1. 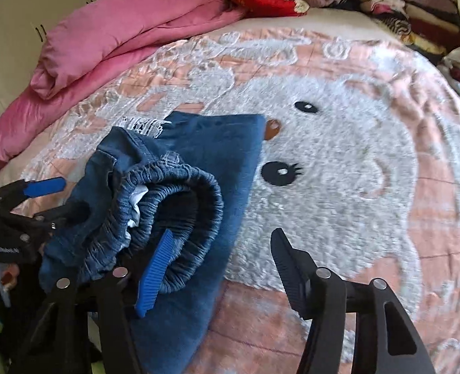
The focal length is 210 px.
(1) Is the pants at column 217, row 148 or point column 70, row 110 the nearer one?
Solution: the pants at column 217, row 148
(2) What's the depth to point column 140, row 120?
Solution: around 20.9cm
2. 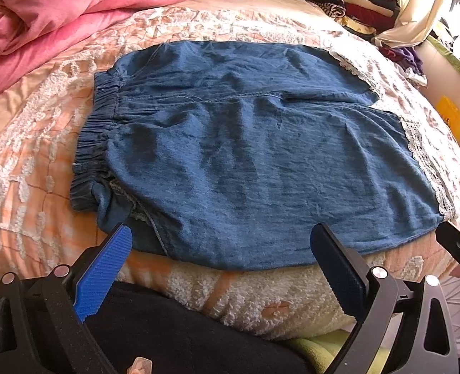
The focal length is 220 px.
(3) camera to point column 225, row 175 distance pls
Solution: around 19.1cm
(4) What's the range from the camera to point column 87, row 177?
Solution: around 16.1cm
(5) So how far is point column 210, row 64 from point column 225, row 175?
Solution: around 19.4cm
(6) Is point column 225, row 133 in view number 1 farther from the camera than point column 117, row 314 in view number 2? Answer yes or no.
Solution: yes
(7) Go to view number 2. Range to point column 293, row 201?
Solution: around 19.6cm
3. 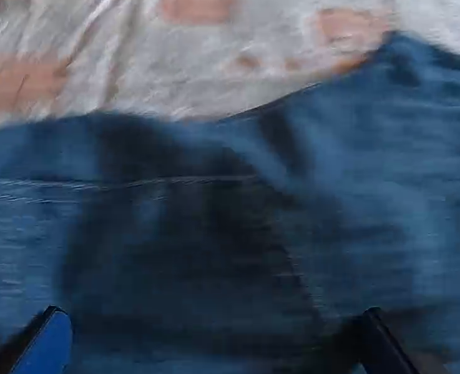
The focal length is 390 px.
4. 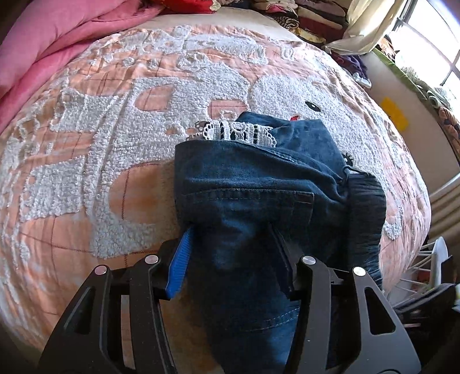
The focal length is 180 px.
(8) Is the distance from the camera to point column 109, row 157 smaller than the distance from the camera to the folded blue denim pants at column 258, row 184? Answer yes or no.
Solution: no
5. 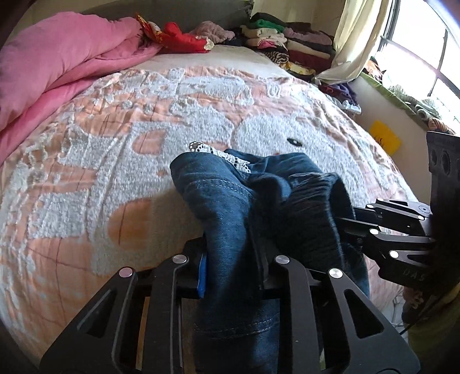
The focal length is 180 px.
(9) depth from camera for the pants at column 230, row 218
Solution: around 10.2cm
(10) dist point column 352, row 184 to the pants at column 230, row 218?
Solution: around 26.0cm
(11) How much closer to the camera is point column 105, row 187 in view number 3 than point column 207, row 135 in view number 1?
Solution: 7.1cm
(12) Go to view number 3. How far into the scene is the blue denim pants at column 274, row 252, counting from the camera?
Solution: around 11.4cm
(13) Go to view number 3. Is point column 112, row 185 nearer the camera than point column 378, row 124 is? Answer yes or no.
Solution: yes
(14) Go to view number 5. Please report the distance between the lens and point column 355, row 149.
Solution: around 32.8cm
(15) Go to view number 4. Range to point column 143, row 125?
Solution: around 16.6cm
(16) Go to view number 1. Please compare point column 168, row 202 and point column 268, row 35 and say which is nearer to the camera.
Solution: point column 168, row 202
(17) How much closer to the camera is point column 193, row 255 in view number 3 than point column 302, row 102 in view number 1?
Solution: 12.1cm
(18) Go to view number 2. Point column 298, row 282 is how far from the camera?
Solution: around 17.9cm
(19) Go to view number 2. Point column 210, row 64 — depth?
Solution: around 28.4cm
